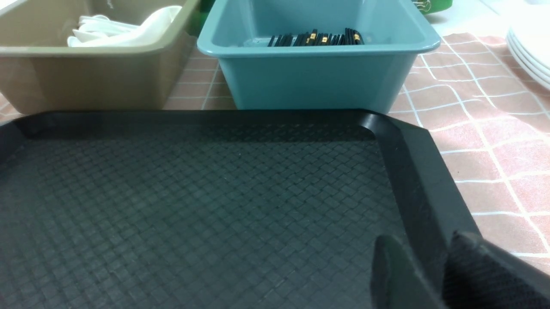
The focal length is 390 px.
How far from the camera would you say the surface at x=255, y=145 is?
15.6 inches

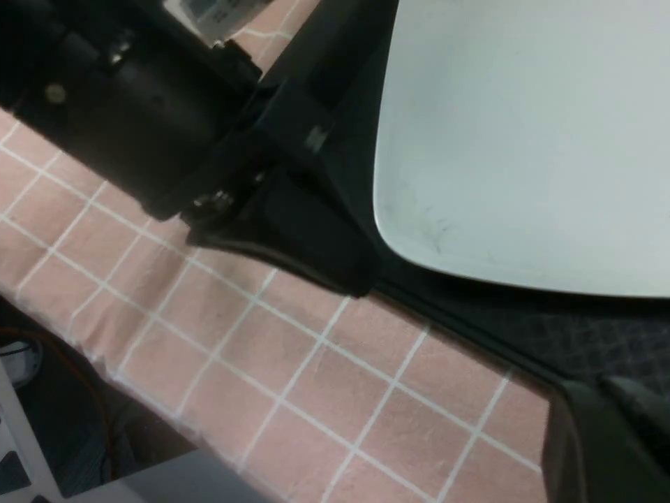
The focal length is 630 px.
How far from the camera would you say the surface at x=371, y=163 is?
15.2 inches

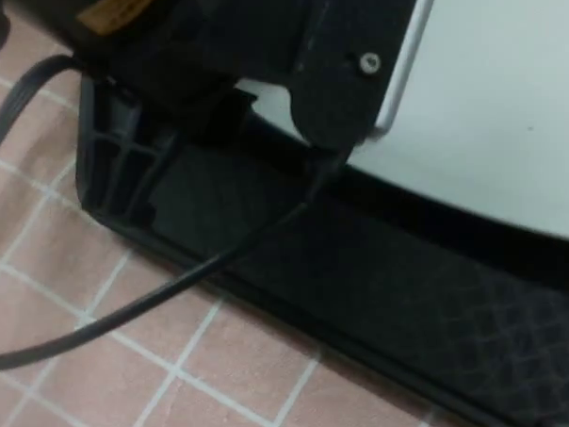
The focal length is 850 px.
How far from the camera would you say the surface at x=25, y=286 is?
14.6 inches

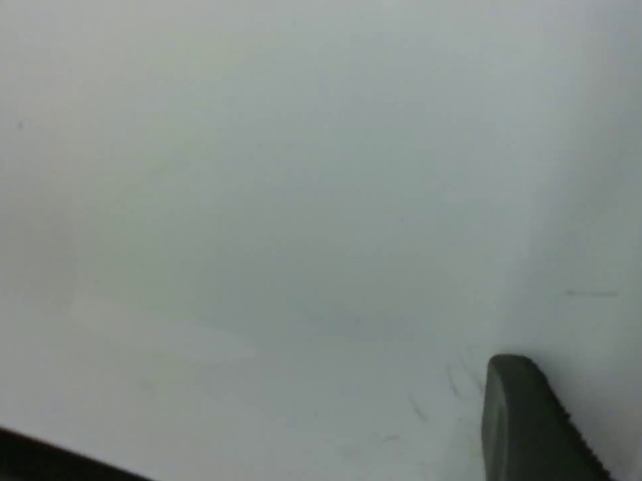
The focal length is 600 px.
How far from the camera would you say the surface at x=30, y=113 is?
5.6 inches

